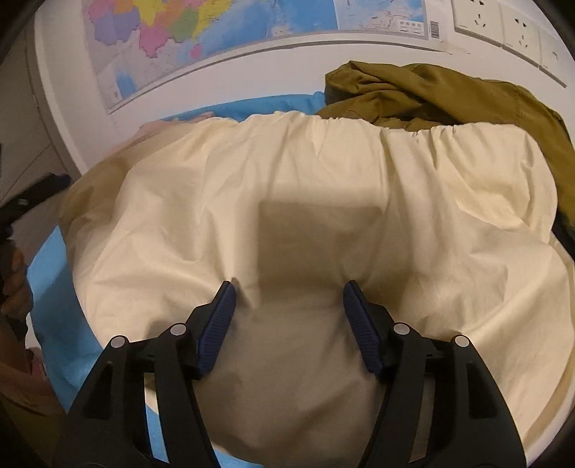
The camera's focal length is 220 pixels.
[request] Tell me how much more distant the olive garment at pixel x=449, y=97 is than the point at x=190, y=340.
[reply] 7.6 cm
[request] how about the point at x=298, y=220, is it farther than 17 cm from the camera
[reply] No
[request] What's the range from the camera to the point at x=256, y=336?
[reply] 9.5 cm
